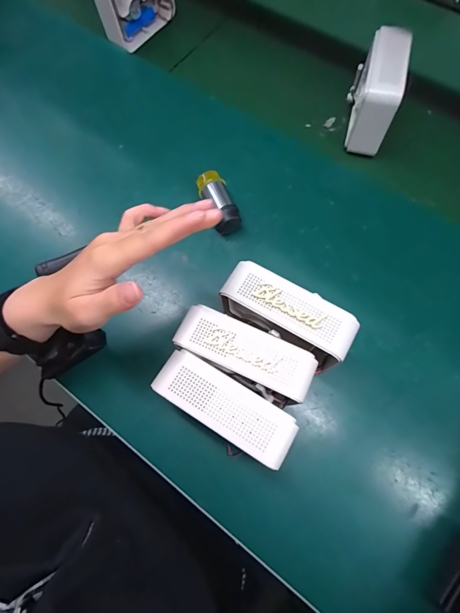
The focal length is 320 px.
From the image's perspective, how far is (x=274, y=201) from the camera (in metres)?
0.435

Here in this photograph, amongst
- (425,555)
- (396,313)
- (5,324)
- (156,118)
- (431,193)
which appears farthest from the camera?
(156,118)

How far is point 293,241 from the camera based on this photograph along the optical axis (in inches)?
16.37

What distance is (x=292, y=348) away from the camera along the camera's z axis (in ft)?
0.916

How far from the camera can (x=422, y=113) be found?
481 millimetres

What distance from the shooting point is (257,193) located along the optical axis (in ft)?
1.451

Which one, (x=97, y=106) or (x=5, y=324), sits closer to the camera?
(x=5, y=324)

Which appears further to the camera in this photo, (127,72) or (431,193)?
(127,72)

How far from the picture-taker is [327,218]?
420 millimetres

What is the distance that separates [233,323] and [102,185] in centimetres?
31.7

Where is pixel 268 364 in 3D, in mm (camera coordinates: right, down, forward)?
(32, 48, 271)

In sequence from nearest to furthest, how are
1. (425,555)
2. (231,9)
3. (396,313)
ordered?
(425,555) < (396,313) < (231,9)

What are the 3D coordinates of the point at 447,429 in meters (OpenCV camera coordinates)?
(0.227, 0.129, 0.340)

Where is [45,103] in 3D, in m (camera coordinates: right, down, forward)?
(-0.286, -0.315, 0.504)

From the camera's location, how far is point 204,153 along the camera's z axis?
46.8 cm

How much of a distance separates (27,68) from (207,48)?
0.971ft

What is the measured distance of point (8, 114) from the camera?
500mm

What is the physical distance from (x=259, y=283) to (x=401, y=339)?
0.629 ft

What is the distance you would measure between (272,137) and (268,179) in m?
0.075

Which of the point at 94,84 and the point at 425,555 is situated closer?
the point at 425,555

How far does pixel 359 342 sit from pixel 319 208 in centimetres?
18.1

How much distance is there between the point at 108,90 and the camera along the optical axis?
499mm

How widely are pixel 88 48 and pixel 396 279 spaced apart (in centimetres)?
59.5
